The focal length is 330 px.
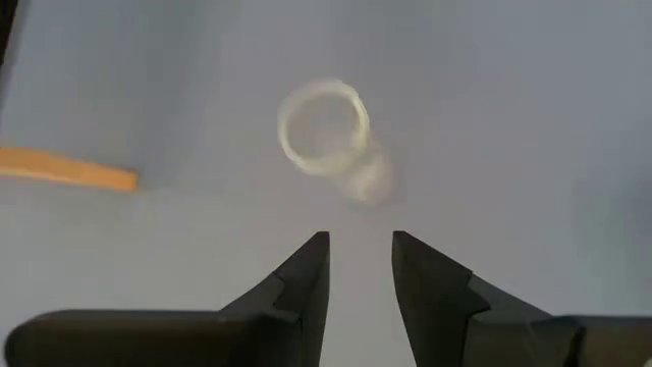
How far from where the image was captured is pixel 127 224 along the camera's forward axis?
349mm

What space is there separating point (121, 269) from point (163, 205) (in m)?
0.08

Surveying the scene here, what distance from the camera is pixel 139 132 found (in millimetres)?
361

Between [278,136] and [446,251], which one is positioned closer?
[446,251]

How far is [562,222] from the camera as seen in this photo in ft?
0.85

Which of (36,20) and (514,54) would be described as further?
(36,20)

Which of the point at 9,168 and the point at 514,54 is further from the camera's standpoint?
the point at 514,54

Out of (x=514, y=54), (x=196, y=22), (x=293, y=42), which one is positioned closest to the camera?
(x=514, y=54)

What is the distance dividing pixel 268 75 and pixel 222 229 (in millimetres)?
161

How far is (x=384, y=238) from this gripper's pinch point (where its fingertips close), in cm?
18.5

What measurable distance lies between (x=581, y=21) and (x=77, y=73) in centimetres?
52.7

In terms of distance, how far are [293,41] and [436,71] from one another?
14.4 centimetres

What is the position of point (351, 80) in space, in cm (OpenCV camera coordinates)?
(2.2, -10.1, 31.3)

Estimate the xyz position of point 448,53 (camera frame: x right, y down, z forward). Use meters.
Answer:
(0.108, -0.120, 0.297)

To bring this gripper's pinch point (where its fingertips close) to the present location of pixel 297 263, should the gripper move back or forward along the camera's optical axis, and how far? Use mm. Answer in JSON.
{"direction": "back", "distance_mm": 29}

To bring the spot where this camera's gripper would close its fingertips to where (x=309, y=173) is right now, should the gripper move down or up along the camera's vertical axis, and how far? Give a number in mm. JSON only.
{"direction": "up", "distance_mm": 31}

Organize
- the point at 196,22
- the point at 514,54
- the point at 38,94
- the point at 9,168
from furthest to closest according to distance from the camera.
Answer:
the point at 38,94 → the point at 196,22 → the point at 514,54 → the point at 9,168

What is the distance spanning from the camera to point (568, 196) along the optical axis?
0.855 ft

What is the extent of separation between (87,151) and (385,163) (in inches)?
13.27

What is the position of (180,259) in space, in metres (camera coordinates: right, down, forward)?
(-0.149, 0.073, 0.330)

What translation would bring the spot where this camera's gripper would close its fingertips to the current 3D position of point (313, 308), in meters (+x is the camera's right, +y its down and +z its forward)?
(-0.013, 0.006, -0.041)

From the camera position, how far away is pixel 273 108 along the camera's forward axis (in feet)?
1.08

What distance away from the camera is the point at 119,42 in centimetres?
38.4

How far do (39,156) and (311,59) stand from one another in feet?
0.79

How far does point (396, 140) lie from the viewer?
29.7 cm

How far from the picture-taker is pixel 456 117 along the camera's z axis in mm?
288

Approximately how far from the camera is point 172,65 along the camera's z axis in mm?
362
